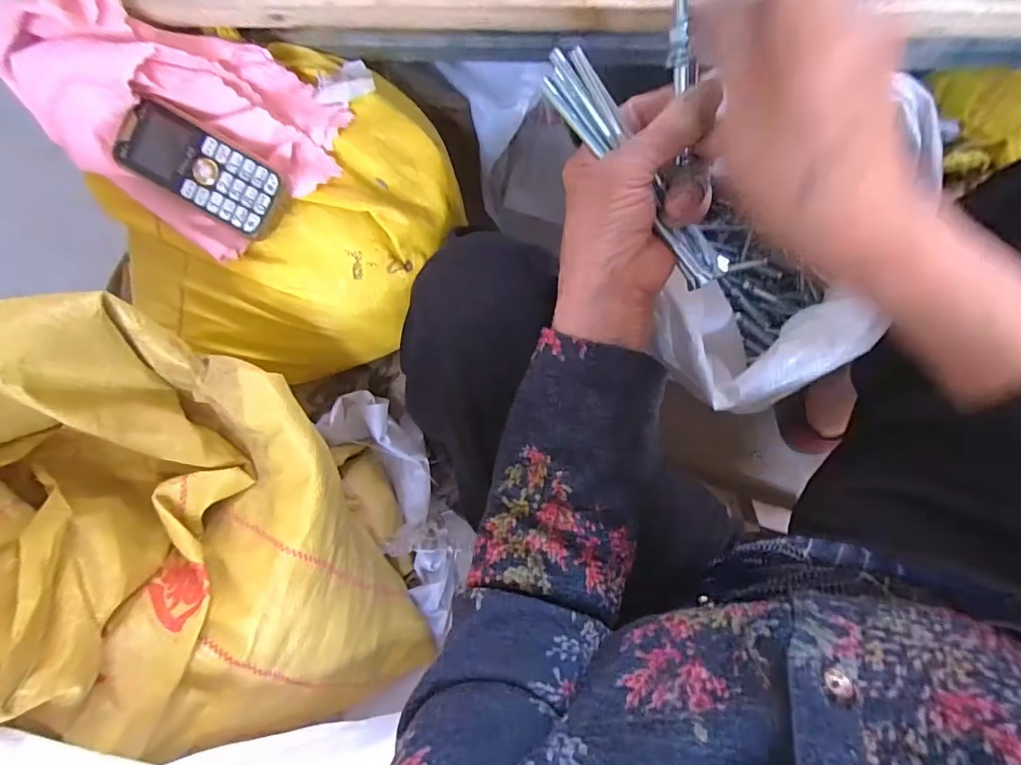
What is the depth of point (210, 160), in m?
0.369
